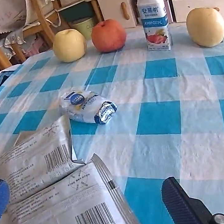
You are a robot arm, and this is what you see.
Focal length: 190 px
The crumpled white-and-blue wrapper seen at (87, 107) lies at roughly twenty-six centimetres from the camera.
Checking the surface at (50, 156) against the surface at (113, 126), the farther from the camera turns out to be the surface at (113, 126).
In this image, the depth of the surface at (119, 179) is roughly nineteen centimetres.
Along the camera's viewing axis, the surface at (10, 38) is one hundred thirty-eight centimetres out.
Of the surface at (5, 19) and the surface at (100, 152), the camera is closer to the surface at (100, 152).
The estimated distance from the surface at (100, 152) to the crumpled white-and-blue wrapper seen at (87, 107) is seven centimetres.
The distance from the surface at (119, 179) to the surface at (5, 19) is one hundred sixty-four centimetres.
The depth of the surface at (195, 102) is twenty-four centimetres.
